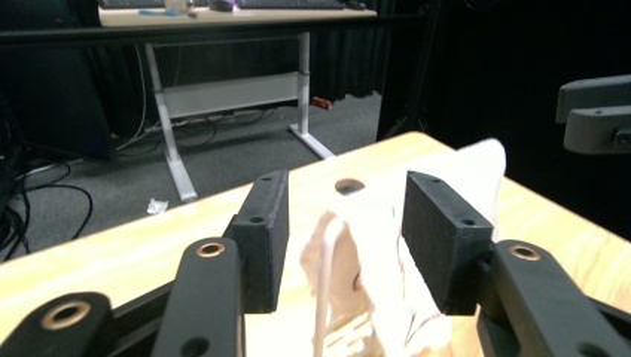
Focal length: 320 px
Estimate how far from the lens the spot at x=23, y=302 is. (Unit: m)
Approximately 0.324 meters.
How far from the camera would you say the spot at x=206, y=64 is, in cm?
I'd estimate 175.7 centimeters.
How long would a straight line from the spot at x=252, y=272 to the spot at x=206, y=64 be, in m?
That's roughly 1.890 meters.
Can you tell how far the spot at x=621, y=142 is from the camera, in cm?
The spot at x=621, y=142 sits about 16.2 centimeters away.
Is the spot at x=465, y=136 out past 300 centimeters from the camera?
no
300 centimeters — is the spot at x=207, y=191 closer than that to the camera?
yes
